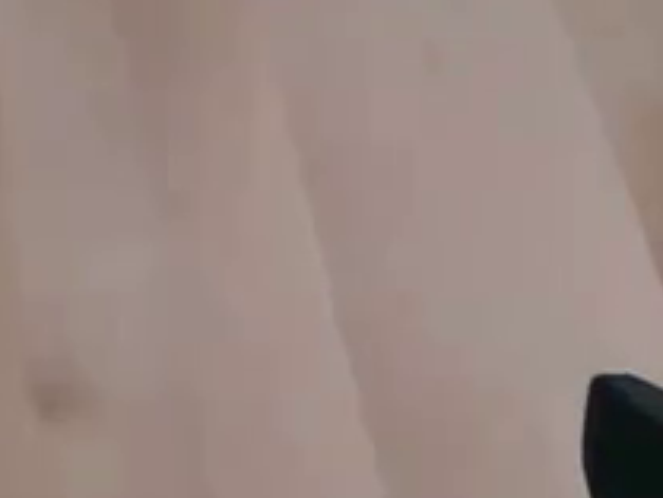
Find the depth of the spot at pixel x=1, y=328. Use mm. 305mm
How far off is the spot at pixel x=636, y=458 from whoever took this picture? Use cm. 10.1cm
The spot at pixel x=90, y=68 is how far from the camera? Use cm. 33.8cm
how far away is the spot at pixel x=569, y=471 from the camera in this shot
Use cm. 29.8cm
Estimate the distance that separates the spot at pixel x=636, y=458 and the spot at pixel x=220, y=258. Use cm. 22.4cm
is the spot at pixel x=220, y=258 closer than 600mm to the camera yes
